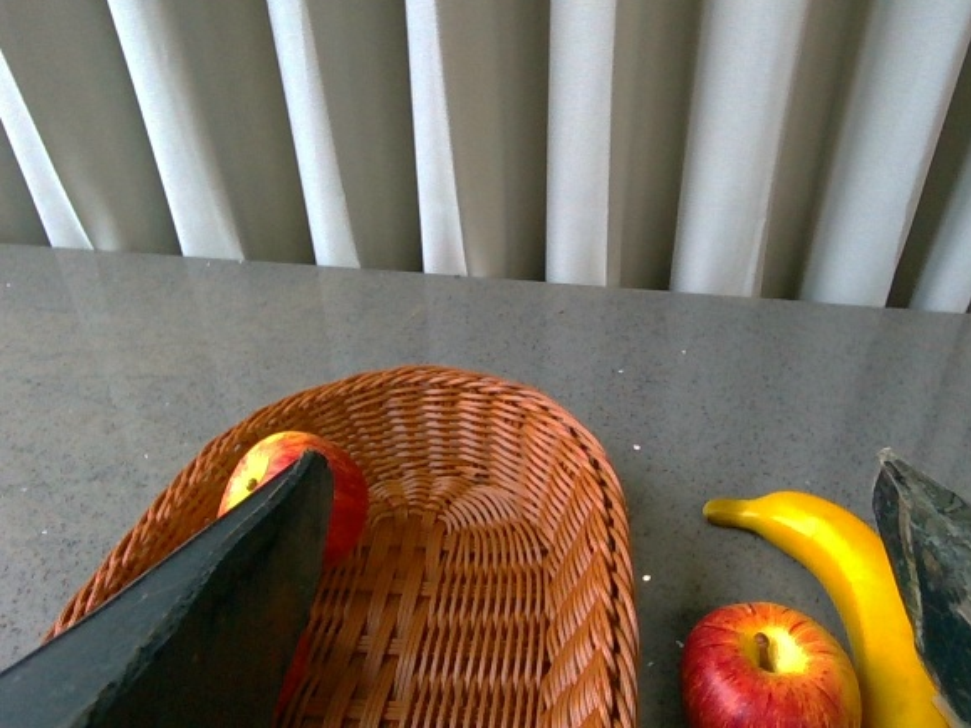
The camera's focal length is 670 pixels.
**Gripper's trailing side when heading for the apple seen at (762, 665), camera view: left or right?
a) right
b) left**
b

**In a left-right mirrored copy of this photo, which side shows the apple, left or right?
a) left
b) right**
a

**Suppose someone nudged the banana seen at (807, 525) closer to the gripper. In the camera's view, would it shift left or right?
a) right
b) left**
b

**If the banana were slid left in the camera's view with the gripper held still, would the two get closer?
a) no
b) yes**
b

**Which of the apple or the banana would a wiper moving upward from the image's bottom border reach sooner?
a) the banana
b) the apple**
b

